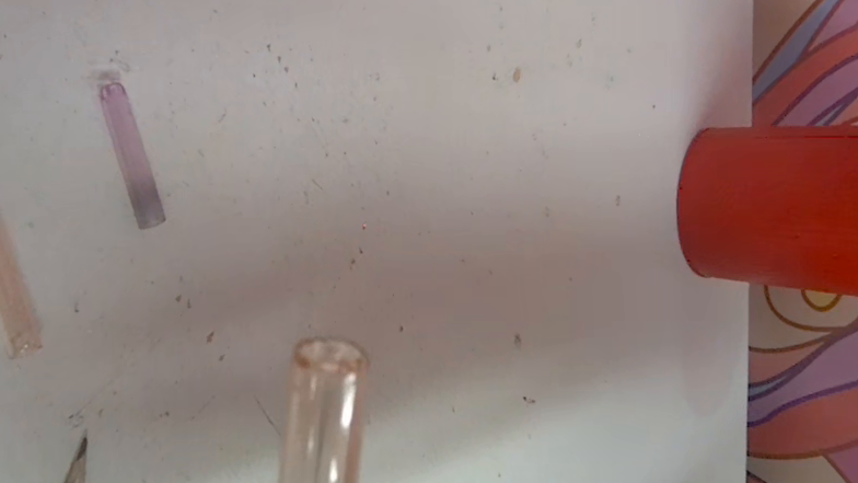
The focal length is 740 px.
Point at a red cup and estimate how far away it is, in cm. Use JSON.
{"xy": [846, 209], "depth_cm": 44.0}
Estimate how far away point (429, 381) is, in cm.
35.7
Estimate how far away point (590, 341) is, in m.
0.450
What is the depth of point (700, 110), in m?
0.536
